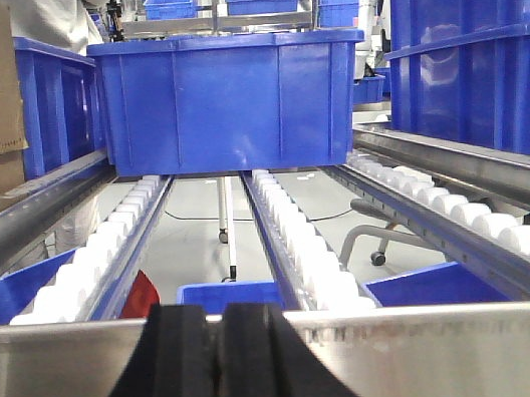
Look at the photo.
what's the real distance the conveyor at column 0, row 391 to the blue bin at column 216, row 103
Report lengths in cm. ~53.4 centimeters
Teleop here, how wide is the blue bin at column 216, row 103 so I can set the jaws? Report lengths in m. ~0.174 meters
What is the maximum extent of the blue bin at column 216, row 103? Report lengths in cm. ~33.0 centimeters
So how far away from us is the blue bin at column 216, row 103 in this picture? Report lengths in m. ~0.671 meters
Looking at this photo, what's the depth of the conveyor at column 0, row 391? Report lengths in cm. ~18.5 centimeters
